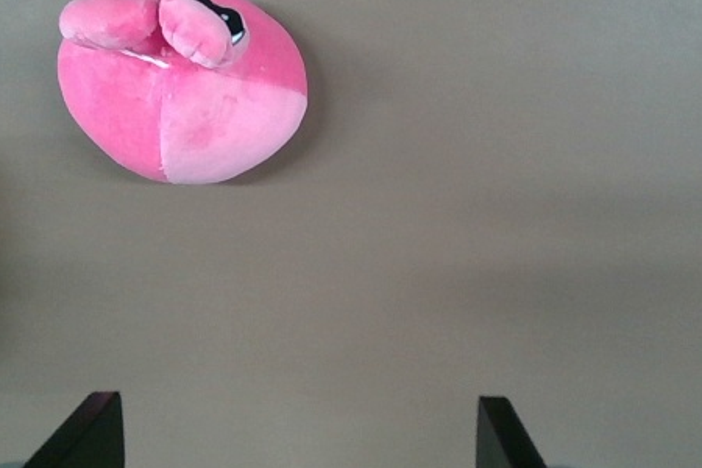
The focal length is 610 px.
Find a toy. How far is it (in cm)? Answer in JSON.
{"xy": [181, 78], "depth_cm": 40.2}
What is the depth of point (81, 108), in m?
0.439
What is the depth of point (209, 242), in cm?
57.4
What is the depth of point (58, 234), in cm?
57.1
